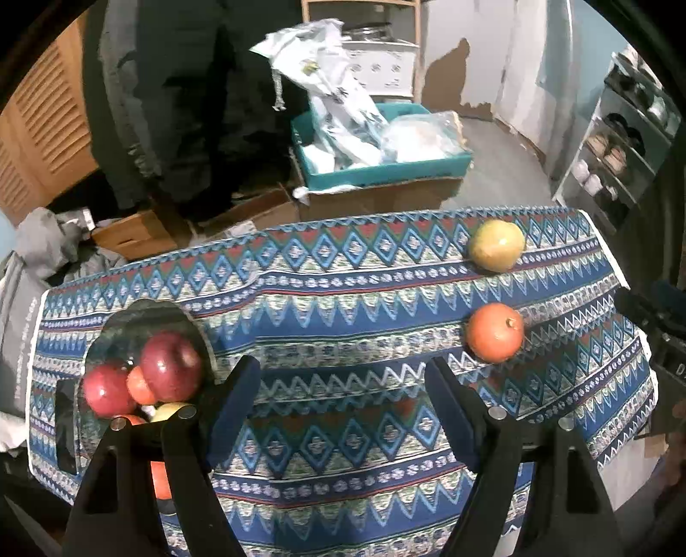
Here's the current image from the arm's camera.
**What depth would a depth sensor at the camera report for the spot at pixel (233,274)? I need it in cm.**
30.1cm

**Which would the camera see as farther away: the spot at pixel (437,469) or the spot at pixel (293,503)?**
the spot at pixel (437,469)

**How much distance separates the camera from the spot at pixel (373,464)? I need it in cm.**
19.5cm

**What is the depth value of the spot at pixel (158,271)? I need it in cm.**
30.1cm

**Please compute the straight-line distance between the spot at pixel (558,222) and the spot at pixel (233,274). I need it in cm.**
51.2cm

